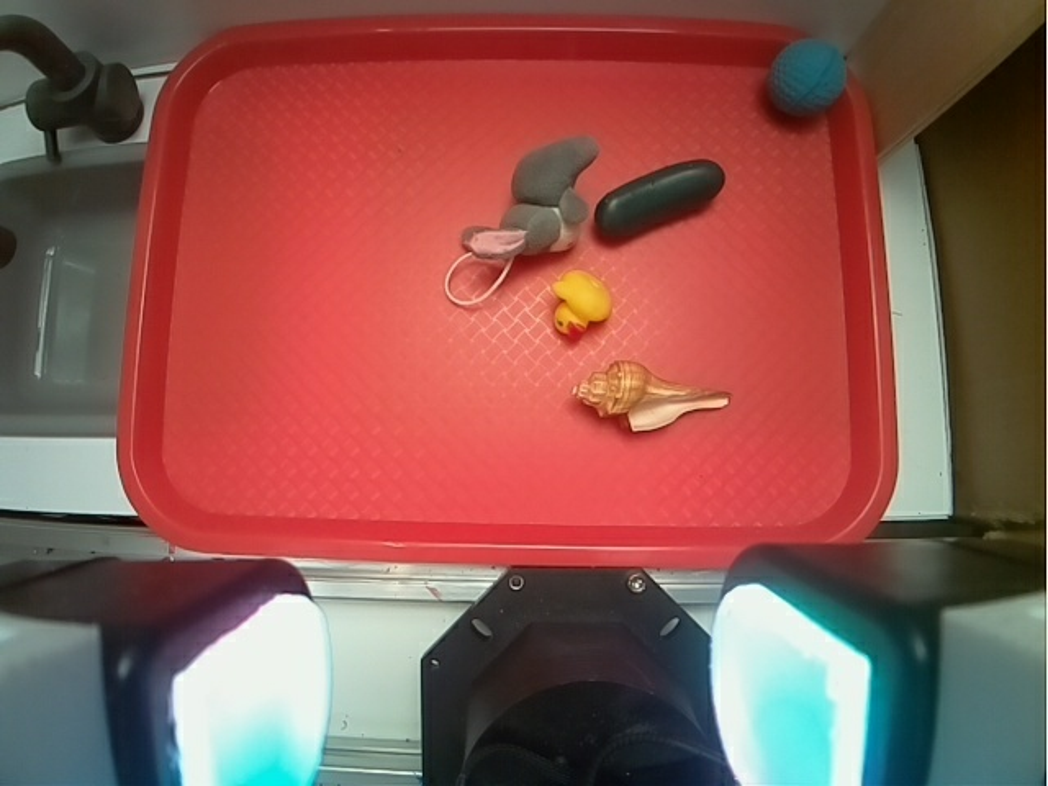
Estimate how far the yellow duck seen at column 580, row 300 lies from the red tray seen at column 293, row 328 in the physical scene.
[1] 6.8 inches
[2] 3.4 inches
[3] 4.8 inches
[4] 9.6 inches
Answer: [1] 6.8 inches
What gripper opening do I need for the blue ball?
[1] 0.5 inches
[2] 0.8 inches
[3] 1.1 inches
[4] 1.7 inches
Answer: [4] 1.7 inches
